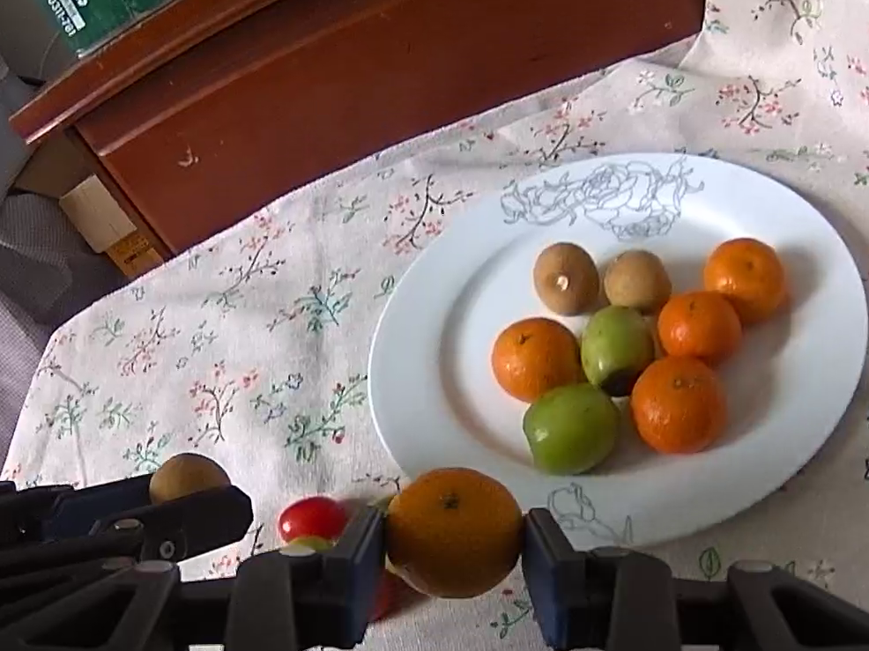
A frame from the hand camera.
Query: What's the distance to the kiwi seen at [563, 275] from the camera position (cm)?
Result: 25.5 cm
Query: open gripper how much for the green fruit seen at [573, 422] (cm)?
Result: 3.1 cm
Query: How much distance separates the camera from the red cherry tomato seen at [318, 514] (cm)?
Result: 24.3 cm
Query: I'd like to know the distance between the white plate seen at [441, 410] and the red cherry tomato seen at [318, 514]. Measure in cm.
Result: 6.3 cm
